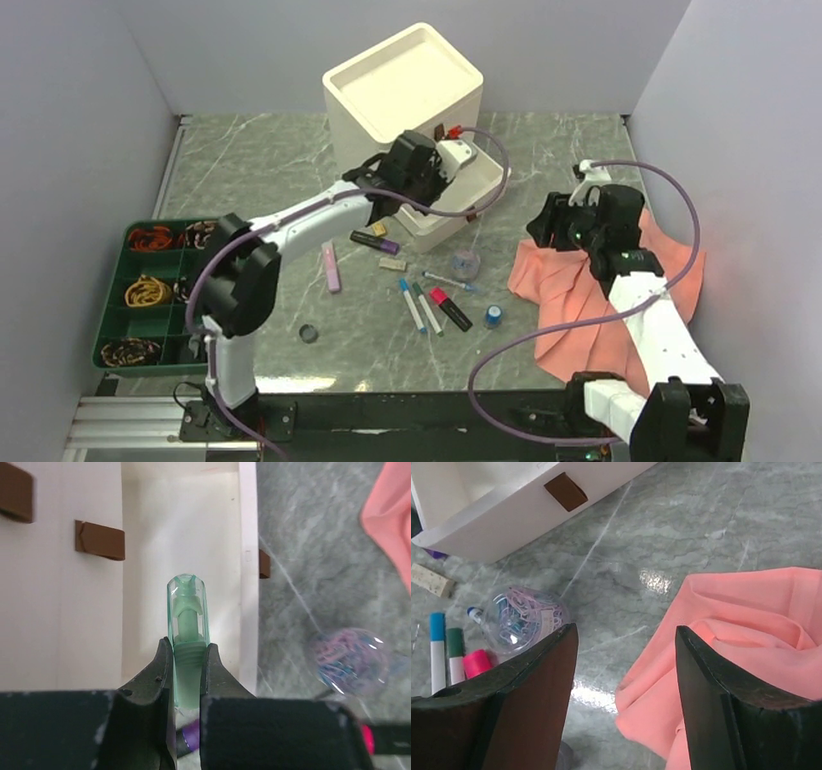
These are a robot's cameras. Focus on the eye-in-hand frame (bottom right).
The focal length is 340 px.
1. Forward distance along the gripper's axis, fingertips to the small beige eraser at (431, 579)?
Roughly 15.3 cm
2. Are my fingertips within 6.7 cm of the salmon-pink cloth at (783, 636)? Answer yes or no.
No
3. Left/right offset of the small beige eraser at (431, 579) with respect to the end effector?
Left by 21.4 cm
